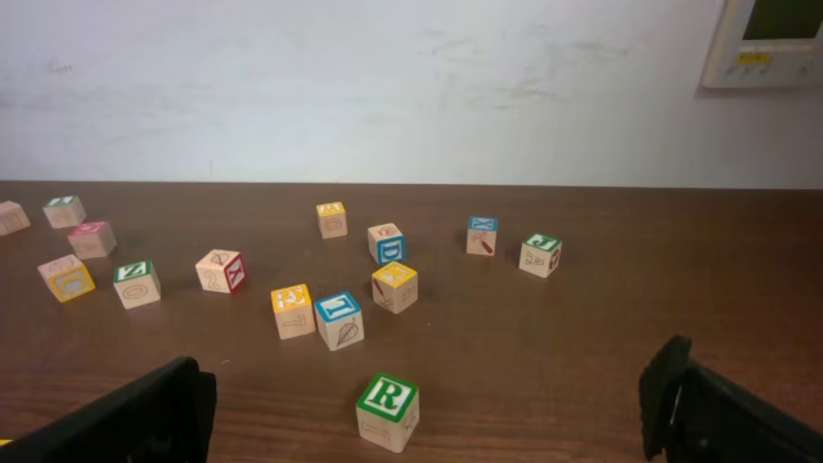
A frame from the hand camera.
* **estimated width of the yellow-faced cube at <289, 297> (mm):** 30
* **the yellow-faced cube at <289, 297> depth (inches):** 14
